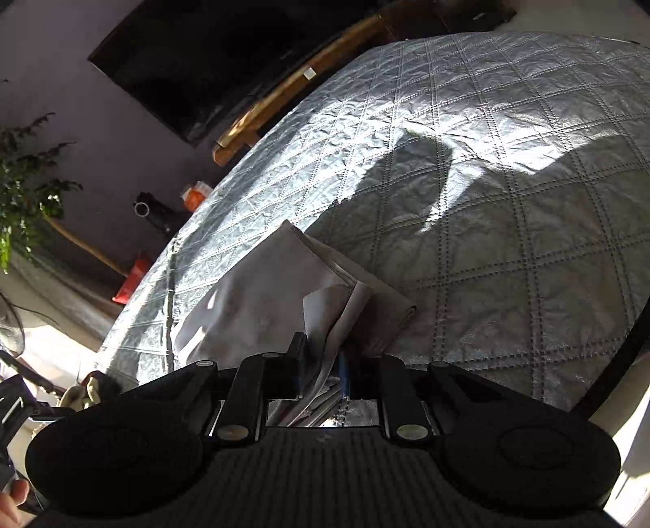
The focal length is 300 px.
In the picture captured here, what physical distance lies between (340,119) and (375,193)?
207 millimetres

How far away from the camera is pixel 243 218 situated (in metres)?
0.399

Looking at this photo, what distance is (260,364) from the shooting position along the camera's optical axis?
0.298 feet

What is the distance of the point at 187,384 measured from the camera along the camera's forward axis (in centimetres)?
7.5

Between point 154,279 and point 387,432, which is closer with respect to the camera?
point 387,432

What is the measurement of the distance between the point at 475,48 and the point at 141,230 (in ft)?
4.293

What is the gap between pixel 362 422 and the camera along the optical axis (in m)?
0.128

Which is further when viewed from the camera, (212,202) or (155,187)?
(155,187)

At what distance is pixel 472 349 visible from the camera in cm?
12.6

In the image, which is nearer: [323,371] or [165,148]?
[323,371]

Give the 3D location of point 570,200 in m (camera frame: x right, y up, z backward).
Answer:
(0.136, 0.039, -0.122)

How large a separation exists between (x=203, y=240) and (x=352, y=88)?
0.350m

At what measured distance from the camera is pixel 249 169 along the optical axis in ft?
1.692

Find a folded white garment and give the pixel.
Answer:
(276, 309)

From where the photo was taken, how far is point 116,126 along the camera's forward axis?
0.879 metres

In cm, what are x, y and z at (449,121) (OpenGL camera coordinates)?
(11.0, 13.2, -22.4)

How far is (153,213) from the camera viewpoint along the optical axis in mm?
1117

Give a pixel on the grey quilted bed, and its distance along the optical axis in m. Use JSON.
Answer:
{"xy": [508, 252], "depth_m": 0.137}

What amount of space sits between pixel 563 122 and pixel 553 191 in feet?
0.242
